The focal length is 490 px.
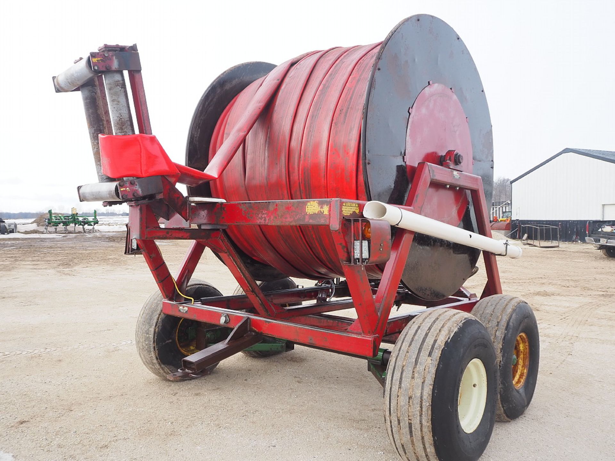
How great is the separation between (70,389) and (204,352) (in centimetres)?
141

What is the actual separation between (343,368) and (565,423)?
199 cm

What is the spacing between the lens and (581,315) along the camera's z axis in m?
7.40

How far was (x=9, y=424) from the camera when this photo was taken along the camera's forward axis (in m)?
3.39

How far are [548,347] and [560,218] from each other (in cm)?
2616

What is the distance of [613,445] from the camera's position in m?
3.18

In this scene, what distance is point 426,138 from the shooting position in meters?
3.58

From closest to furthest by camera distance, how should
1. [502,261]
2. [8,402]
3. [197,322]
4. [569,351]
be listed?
1. [8,402]
2. [197,322]
3. [569,351]
4. [502,261]

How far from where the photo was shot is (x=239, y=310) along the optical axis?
480 cm

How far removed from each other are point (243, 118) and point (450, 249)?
188cm

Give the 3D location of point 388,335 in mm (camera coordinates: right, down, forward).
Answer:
(589, 760, 3578)

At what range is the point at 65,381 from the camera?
4.33m

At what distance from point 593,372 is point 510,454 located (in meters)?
2.20

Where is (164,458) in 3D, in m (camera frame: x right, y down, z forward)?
(-0.85, 1.36, 2.94)

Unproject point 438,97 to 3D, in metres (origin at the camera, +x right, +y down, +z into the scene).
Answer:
(0.99, -1.01, 3.76)

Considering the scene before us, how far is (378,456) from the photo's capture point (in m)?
2.98

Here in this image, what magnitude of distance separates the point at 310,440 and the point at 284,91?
2543mm

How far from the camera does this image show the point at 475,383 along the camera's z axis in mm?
3021

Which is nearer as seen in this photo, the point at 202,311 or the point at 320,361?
the point at 202,311

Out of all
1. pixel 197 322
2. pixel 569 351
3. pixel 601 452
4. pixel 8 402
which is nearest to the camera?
pixel 601 452

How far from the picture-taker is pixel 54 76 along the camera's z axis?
3.51 m

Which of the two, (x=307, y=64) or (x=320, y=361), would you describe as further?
(x=320, y=361)

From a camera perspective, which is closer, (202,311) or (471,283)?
(202,311)
